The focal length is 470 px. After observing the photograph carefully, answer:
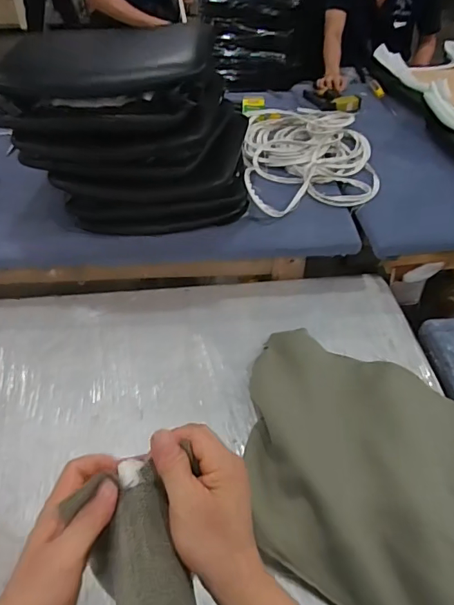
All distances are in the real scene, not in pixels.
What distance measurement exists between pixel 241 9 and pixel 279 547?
8.673ft

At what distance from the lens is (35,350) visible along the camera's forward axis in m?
1.053

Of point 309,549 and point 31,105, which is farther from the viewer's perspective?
point 31,105

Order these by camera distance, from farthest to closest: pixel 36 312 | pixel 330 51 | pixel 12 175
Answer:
pixel 330 51 > pixel 12 175 > pixel 36 312

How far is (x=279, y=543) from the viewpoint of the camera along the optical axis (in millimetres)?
745

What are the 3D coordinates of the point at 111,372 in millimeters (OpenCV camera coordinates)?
(-249, 149, 1010)

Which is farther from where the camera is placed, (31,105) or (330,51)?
(330,51)

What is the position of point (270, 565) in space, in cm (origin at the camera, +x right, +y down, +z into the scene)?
(6.8, 40.9, 73.4)

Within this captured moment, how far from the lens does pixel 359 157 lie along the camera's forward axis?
1.316 metres

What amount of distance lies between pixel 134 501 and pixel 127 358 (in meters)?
0.675

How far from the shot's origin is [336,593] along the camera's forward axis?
2.287 ft

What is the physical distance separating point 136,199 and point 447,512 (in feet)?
2.755

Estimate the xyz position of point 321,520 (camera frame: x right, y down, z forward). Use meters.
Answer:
(0.149, 0.346, 0.747)

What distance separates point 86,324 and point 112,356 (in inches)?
4.71

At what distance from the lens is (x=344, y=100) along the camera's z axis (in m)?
1.522

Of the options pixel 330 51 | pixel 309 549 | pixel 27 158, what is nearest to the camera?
pixel 309 549

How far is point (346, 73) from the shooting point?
1.920 metres

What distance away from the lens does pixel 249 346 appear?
3.446 ft

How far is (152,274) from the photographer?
123.5 centimetres

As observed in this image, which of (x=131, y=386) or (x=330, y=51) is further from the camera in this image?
(x=330, y=51)

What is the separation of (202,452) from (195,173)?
0.737m

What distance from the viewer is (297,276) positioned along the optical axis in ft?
3.934

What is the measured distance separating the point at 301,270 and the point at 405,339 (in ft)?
0.994
